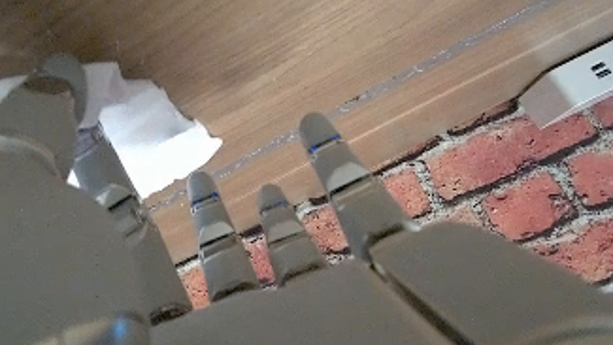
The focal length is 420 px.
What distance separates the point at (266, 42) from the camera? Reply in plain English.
About 169 millimeters from the camera.
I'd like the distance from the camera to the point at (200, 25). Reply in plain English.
140 millimeters, roughly.
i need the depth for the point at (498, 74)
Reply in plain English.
Estimated at 364 millimeters.
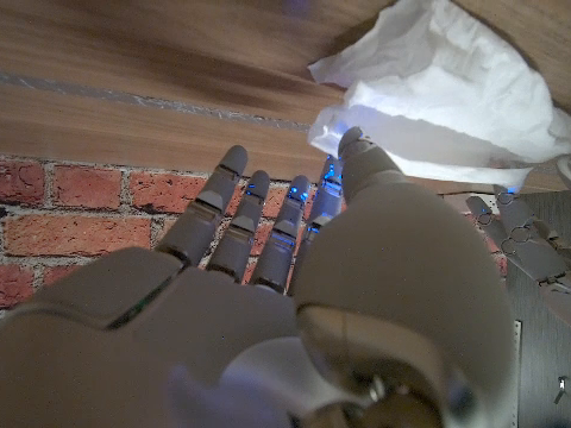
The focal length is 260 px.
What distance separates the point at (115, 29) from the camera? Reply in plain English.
About 123 millimeters from the camera.
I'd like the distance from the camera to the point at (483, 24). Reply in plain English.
114 millimeters, roughly.
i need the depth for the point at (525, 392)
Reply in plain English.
Estimated at 1518 millimeters.
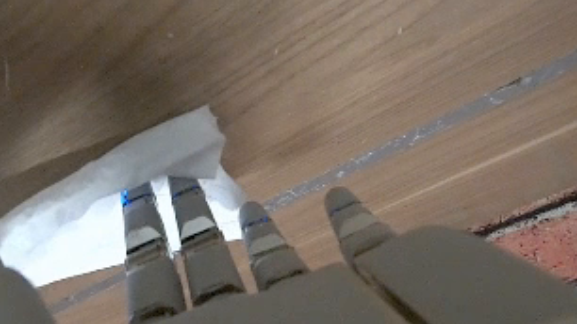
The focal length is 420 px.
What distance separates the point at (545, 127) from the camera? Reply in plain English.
About 343 millimeters from the camera.
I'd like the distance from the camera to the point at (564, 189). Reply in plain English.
507 millimeters, roughly.
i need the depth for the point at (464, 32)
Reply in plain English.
Estimated at 213 millimeters.
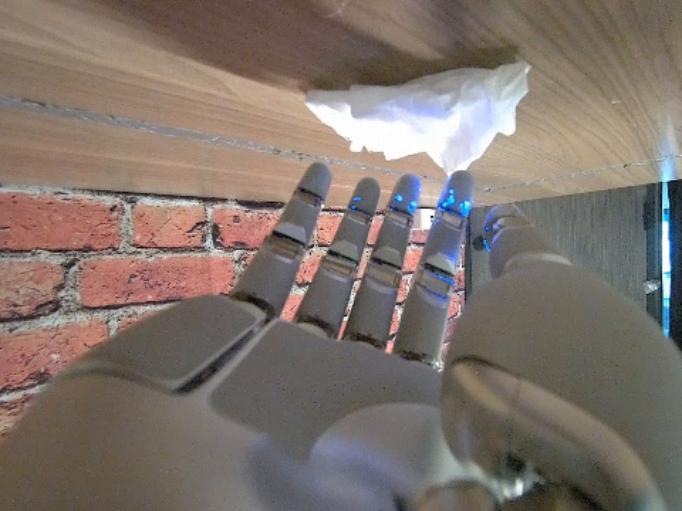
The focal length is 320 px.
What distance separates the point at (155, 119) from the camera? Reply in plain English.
About 227 millimeters from the camera.
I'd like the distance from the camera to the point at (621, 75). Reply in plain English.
157 millimeters, roughly.
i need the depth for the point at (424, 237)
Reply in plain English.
Estimated at 833 millimeters.
